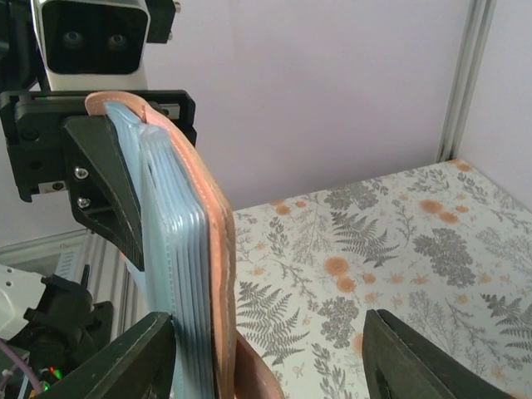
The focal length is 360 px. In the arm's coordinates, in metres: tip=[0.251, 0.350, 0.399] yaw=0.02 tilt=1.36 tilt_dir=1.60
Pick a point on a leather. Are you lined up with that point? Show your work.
Leather: at (245, 380)
Spot straight below the gripper: below the image
Gap right in the image ~ -0.008 m
Gap up in the image ~ -0.009 m (as if seen from straight overhead; perspective puts the point's pixel above the landing spot)
Image right, in the arm's axes = (cos(yaw), sin(yaw)) = (cos(0.02), sin(0.02)) = (1.000, 0.020)
Image up, in the arm's axes = (-sin(yaw), cos(yaw)) = (-0.020, 1.000)
Move = gap right * image right + gap up * image up = -0.008 * (1.000, 0.020) + (-0.009) * (-0.020, 1.000) = (-0.008, -0.009) m
Goal = tip + move = (0.251, 0.350) + (-0.008, -0.009) = (0.243, 0.341) m
Distance to move = sqrt((-0.008)**2 + (-0.009)**2) = 0.012 m
Lined up (within 0.02 m)? 0.012 < 0.02, so yes
